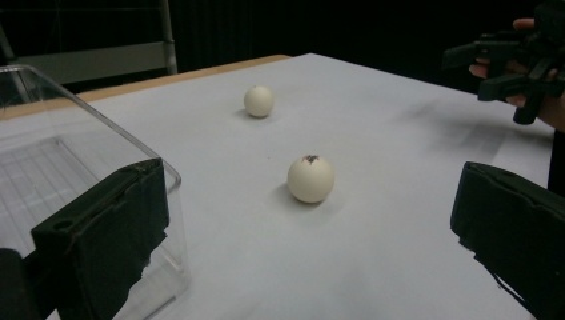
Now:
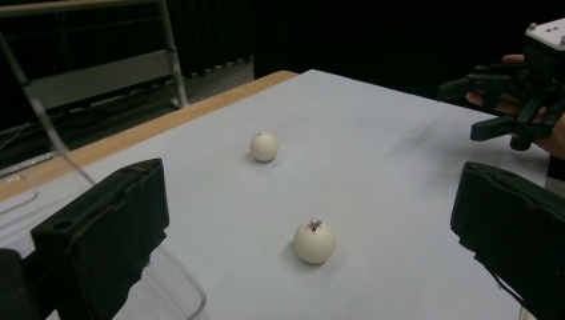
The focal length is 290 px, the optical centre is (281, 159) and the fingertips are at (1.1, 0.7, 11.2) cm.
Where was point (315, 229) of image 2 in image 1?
[312, 160]
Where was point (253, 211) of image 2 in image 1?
[244, 157]
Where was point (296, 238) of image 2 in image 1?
[290, 175]
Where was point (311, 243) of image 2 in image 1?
[307, 176]
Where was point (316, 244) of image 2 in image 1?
[313, 178]
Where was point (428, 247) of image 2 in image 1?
[431, 200]
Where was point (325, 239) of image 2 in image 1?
[323, 172]
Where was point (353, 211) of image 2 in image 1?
[352, 162]
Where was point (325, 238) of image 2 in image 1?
[323, 171]
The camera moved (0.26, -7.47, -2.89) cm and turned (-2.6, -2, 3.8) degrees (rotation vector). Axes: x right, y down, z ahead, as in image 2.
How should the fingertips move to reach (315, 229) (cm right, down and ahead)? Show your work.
Same point in image 1: (312, 160)
Lens distortion: small
With the camera's turn undone = (312, 160) rotated by (2.6, 2, -3.8) degrees = (322, 144)
Shift in y = 144 - 229 = -85 px
Pixels from centre = 144 - 159 = -15 px
Depth = (focal length * move down - pixels from centre * move ahead) / shift = (290 * (-7.47) - (-15) * (-2.89)) / (-85) = (-2166.3 - 43.35) / (-85) = -2209.65 / (-85) = 26.0 cm
Right of the camera = (x - centre x) * depth / focal length = (315 - 281) * 26.0 / 290 = 3.0 cm
Down from the camera = (y - centre y) * depth / focal length = (229 - 159) * 26.0 / 290 = 6.3 cm
Offset = (right, down, depth) - fingertips = (3.0, 6.3, 26.0) - (1.1, 0.7, 11.2) = (1.9, 5.6, 14.8) cm
Between the fingers? no
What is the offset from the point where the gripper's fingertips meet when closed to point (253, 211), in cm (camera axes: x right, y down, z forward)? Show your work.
Same point in image 1: (244, 157)
Lens distortion: small
With the camera's turn undone = (244, 157) rotated by (2.6, 2, -3.8) degrees = (254, 146)
Shift in y = 146 - 211 = -65 px
Pixels from centre = 146 - 159 = -13 px
Depth = (focal length * move down - pixels from centre * move ahead) / shift = (290 * (-7.47) - (-13) * (-2.89)) / (-65) = (-2166.3 - 37.57) / (-65) = -2203.87 / (-65) = 33.9 cm
Right of the camera = (x - centre x) * depth / focal length = (253 - 281) * 33.9 / 290 = -3.3 cm
Down from the camera = (y - centre y) * depth / focal length = (211 - 159) * 33.9 / 290 = 6.1 cm
Offset = (right, down, depth) - fingertips = (-3.3, 6.1, 33.9) - (1.1, 0.7, 11.2) = (-4.4, 5.4, 22.7) cm
Between the fingers? no
